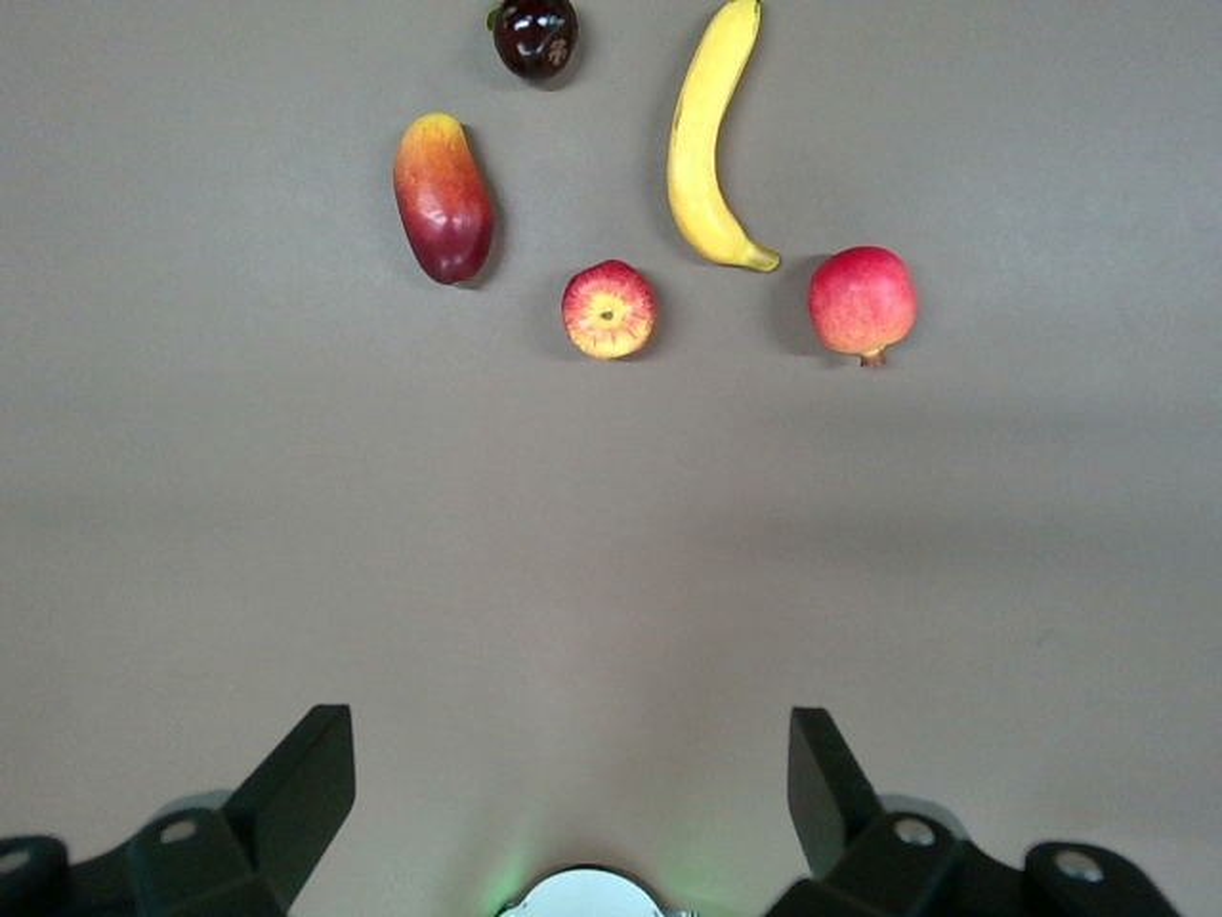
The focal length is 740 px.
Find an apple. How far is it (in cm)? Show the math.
Location: (611, 308)
Edges: (565, 329), (652, 294)
Size in pixels = √((652 - 565)² + (329 - 294)²) = 94 px
Real size ≈ 6.8 cm
Distance = focal length × real size / size in pixels = 740 × 6.8 / 94 = 53.5 cm
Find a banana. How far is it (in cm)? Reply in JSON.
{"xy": [709, 144], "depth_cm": 53.3}
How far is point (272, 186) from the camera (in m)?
0.589
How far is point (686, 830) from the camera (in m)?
0.695
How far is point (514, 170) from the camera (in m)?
0.577
